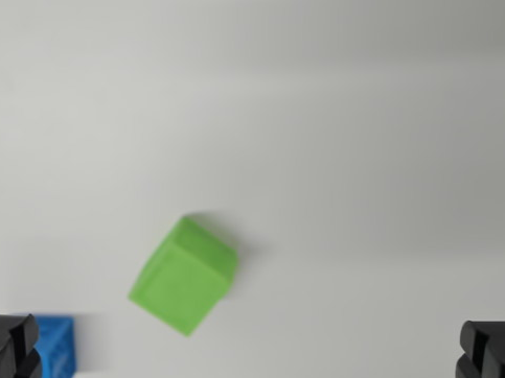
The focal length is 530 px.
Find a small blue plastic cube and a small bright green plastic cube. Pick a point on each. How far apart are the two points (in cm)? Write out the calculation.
Small blue plastic cube: at (55, 345), depth ≈ 40.8 cm
Small bright green plastic cube: at (185, 277), depth ≈ 37.1 cm
Gap across the image ≈ 11.9 cm
Depth gap = 40.8 - 37.1 = 3.7 cm
Straight-line distance = √(gap across the image² + depth gap²) = √(11.9² + 3.7²) = 12.5 cm
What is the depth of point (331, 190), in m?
0.408
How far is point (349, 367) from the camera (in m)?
0.450
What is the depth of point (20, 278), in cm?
43.1
